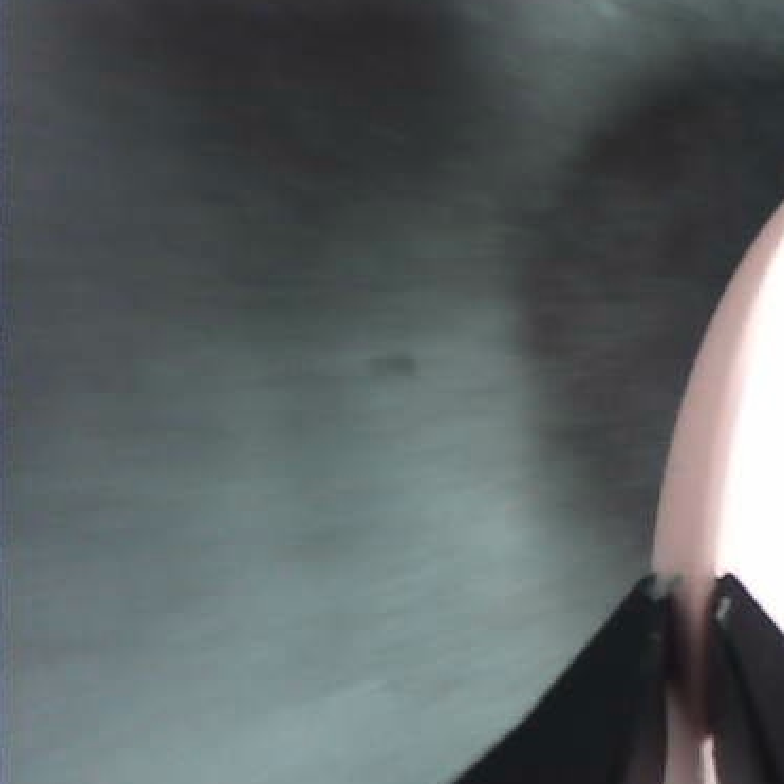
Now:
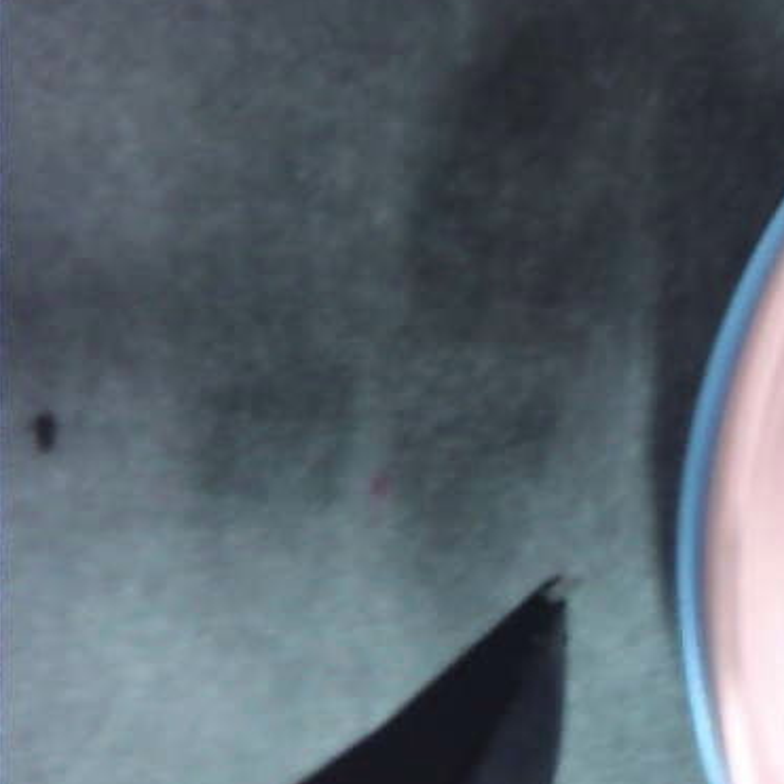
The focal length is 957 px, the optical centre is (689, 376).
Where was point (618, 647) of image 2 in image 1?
hidden
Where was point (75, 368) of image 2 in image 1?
[427, 324]
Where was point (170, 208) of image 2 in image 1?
[467, 230]
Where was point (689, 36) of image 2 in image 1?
[733, 105]
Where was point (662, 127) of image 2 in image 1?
[722, 162]
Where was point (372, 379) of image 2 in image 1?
[577, 323]
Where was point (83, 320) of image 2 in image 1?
[429, 296]
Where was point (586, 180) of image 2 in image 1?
[683, 197]
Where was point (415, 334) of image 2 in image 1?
[597, 295]
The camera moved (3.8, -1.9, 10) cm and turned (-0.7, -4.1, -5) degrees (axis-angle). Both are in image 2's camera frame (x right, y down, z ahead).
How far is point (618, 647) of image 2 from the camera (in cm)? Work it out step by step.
In image 1: hidden, so can't triangulate
Depth by eye ≈ 16.1 cm
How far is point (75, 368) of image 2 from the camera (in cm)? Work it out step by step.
In image 1: (427, 324)
Lens distortion: small
Corrected for the turn = (427, 324) rotated by (0.7, 4.1, 5) degrees = (505, 294)
Disparity in x = 505 - 75 = 430 px
Pixels from centre = 505 - 689 = -184 px
Depth = (focal length · move right - pixels from centre · move ahead) / disparity = (957 · 3.8 - (-184) · 10) / 430 = (3636.6 - (-1840)) / 430 = 5476.6 / 430 = 12.7 cm
